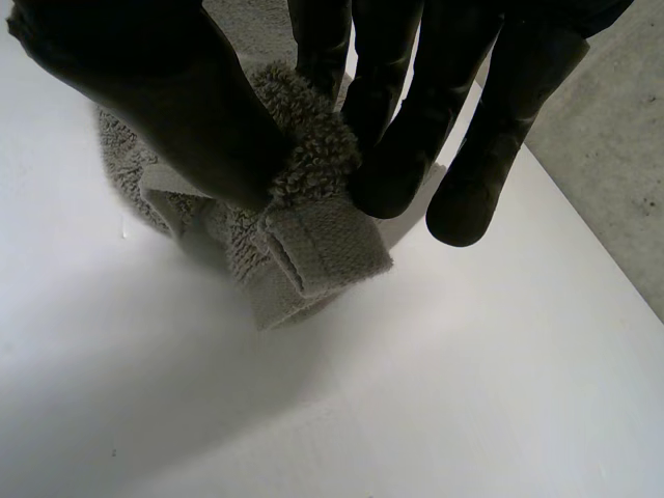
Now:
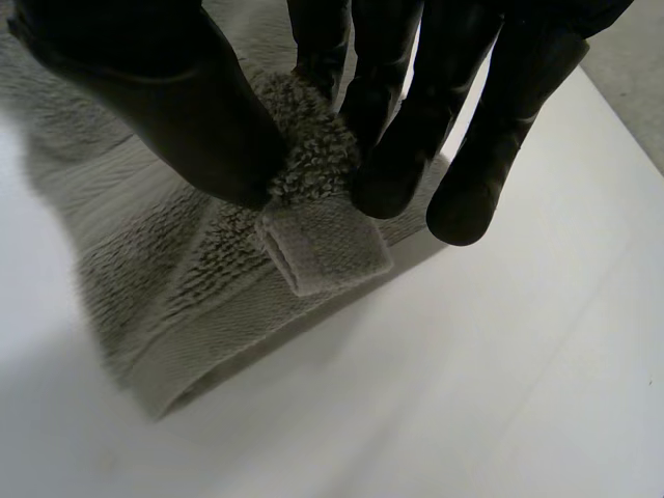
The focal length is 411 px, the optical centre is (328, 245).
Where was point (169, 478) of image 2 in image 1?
out of view
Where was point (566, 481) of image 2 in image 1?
out of view
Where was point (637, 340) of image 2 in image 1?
out of view
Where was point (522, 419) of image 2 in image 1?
out of view
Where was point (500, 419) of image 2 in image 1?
out of view
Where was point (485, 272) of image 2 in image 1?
out of view
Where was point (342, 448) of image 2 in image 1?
out of view
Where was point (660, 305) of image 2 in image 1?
out of view
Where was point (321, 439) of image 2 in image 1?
out of view
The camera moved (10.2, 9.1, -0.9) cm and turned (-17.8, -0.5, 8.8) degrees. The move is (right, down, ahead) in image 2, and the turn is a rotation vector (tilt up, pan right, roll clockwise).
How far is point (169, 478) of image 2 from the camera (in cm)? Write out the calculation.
In image 1: out of view, so can't triangulate
Depth ≈ 16.5 cm
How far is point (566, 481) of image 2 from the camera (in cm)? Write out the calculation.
In image 1: out of view, so can't triangulate
Depth ≈ 25.5 cm
